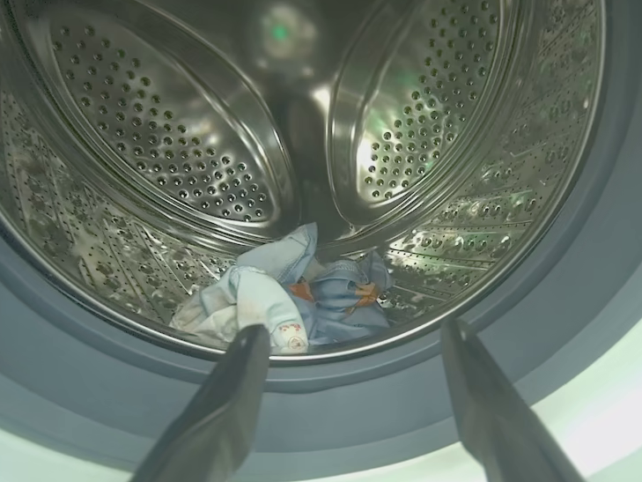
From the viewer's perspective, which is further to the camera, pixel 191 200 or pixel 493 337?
pixel 191 200

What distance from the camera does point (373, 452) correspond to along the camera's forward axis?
0.240 meters

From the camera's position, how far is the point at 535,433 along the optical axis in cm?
6.3

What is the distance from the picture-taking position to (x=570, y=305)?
0.203 metres

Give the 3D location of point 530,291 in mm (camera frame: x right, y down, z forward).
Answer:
(120, 28, 231)

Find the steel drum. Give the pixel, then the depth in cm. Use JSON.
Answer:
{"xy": [157, 123], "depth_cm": 49.0}

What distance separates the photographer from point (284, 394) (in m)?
0.266

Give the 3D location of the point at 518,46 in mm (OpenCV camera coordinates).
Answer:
(209, -206, 450)

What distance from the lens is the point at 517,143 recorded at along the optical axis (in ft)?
1.443

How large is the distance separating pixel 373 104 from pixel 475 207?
160mm

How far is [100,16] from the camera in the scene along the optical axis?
16.99 inches

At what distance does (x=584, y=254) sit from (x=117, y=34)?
44.9 cm

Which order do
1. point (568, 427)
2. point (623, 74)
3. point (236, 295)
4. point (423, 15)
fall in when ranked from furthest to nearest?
point (423, 15)
point (236, 295)
point (568, 427)
point (623, 74)

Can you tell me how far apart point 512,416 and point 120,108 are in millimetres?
501

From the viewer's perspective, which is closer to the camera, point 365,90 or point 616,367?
point 616,367

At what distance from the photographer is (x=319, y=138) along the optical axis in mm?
490

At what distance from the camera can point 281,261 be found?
1.189 feet

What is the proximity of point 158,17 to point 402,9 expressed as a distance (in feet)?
0.754
